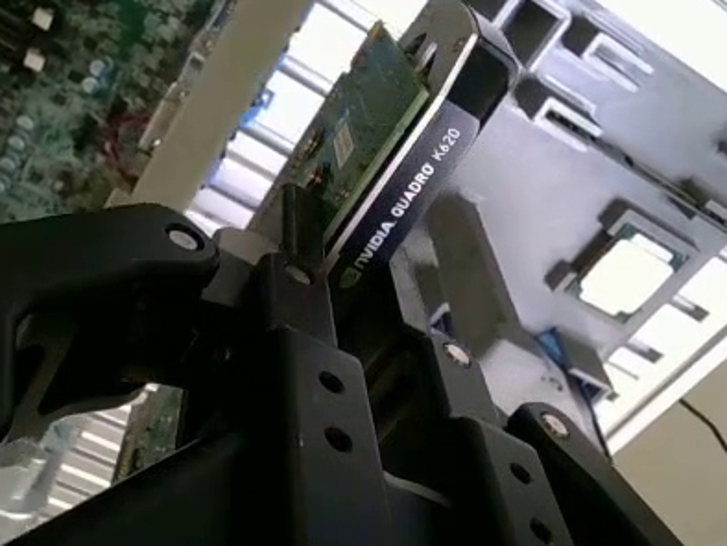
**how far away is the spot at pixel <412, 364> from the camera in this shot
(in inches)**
4.7 in

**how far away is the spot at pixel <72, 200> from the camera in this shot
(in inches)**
14.9 in

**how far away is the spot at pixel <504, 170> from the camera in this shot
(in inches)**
15.8 in

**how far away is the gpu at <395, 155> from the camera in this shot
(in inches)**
5.0 in

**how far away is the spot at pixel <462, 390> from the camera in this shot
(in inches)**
4.4 in

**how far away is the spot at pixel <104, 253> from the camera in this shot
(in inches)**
3.6 in

